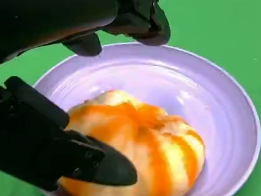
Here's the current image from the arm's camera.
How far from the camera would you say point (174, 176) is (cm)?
15.7 centimeters.
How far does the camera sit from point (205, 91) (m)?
0.243 meters.
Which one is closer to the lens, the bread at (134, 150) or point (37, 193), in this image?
The bread at (134, 150).
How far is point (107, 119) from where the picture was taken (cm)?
16.2 centimeters.
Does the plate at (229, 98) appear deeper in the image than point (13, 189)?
Yes.
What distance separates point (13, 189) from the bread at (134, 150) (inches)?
4.0 inches.
